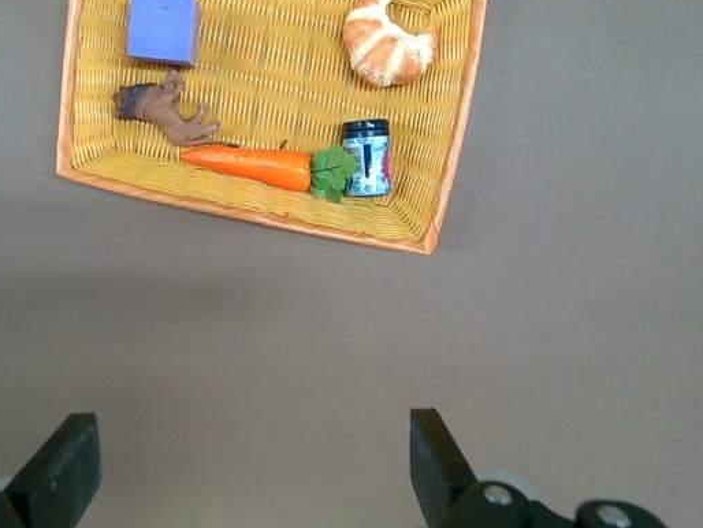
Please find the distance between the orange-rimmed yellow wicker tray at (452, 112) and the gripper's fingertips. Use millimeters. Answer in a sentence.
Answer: The distance separating the orange-rimmed yellow wicker tray from the fingertips is 443 mm.
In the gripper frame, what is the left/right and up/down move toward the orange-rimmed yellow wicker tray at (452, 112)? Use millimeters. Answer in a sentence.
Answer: Aligning the claw with the orange-rimmed yellow wicker tray at (452, 112) in the end effector's frame takes 176 mm right and 129 mm up.
